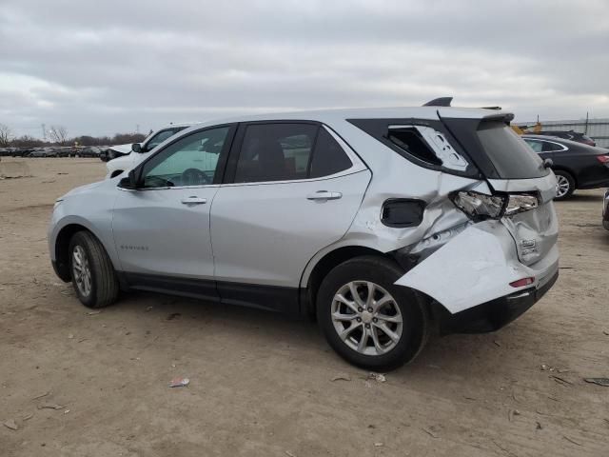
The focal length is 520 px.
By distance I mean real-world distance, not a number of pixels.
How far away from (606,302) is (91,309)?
16.1ft

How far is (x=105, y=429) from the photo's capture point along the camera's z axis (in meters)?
3.02

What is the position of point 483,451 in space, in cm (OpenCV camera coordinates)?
(94, 117, 274)

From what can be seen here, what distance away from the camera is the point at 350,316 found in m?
3.60

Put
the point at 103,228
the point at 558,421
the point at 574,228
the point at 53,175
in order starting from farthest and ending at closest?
1. the point at 53,175
2. the point at 574,228
3. the point at 103,228
4. the point at 558,421

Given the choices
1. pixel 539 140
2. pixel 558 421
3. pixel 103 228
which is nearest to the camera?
pixel 558 421

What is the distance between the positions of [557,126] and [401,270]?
31959 millimetres

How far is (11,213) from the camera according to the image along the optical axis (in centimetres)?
1177

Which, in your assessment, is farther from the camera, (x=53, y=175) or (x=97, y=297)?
(x=53, y=175)

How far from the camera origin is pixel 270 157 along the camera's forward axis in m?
3.99

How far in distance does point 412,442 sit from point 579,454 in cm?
85

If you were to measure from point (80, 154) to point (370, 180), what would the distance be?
274ft

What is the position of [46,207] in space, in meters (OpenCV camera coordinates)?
(-6.37, -0.53, 12.87)

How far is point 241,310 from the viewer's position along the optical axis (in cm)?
496

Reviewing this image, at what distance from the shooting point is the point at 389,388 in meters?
3.42

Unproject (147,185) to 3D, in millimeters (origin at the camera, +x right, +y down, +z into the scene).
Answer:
(-1401, -385, 4645)

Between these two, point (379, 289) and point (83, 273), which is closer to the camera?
point (379, 289)

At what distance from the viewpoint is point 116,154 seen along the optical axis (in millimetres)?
13367

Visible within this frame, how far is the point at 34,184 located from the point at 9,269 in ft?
53.3

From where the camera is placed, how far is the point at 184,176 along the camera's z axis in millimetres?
4488

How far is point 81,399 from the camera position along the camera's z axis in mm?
3375

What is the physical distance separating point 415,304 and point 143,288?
263 centimetres
